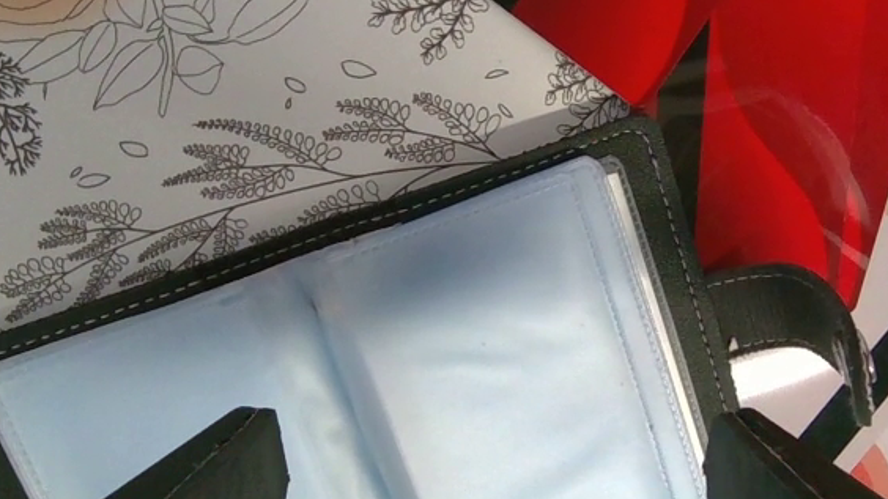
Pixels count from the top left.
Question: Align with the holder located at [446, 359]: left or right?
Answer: left

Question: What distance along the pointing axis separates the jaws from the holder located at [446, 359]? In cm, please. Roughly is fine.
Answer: ~4cm

